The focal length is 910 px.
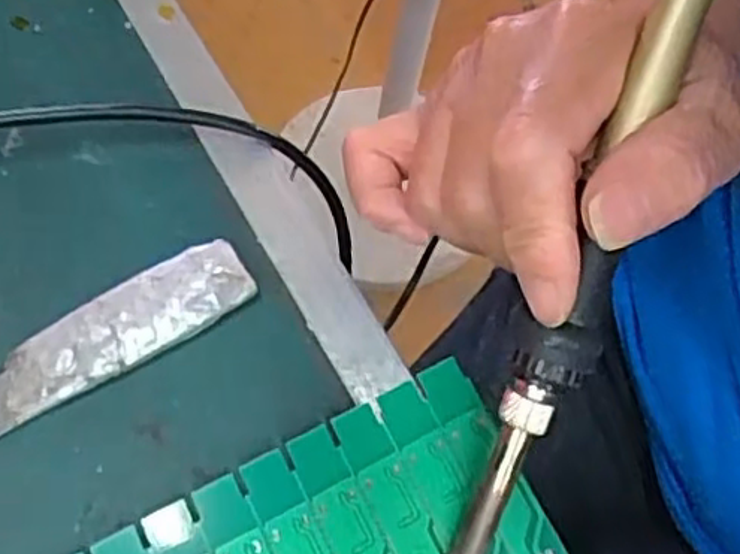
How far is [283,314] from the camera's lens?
0.936 ft

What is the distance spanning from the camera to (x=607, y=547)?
39.9 cm

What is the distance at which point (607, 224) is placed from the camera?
0.20 meters

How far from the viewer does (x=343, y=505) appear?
0.835 ft

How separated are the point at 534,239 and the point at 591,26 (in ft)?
0.19

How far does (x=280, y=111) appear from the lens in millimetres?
1216

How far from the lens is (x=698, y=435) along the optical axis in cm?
36.4

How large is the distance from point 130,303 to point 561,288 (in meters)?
0.13

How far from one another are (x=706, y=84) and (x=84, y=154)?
0.20 metres

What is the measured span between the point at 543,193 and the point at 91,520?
6.03 inches

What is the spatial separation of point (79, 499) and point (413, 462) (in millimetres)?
93

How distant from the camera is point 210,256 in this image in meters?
0.29

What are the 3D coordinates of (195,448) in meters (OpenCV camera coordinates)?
(-0.051, 0.048, 0.270)

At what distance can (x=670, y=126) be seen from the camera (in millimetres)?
214

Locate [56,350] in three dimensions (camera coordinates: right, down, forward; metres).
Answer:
(-0.093, 0.021, 0.272)

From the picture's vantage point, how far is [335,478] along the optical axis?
0.26 m

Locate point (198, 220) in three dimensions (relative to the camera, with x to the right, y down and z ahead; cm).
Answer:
(-5.6, -1.9, 29.5)
